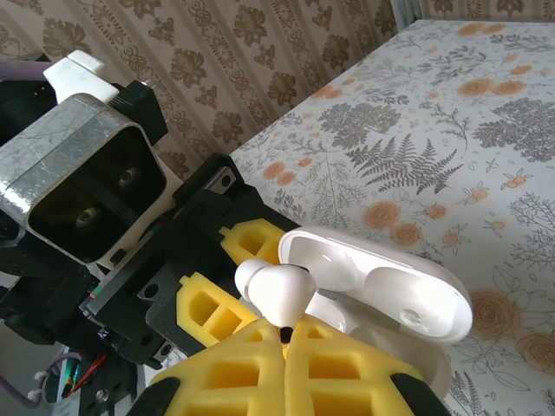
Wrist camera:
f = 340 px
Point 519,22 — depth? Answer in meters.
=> 0.508 meters.
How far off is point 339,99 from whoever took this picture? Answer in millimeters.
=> 604 millimeters or so.
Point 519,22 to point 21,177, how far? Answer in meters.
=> Around 0.661 meters, point to point.
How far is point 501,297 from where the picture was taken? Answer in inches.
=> Point 501,297 sits about 10.4 inches away.
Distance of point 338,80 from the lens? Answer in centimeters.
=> Approximately 65.7 centimeters.
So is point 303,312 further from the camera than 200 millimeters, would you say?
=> no
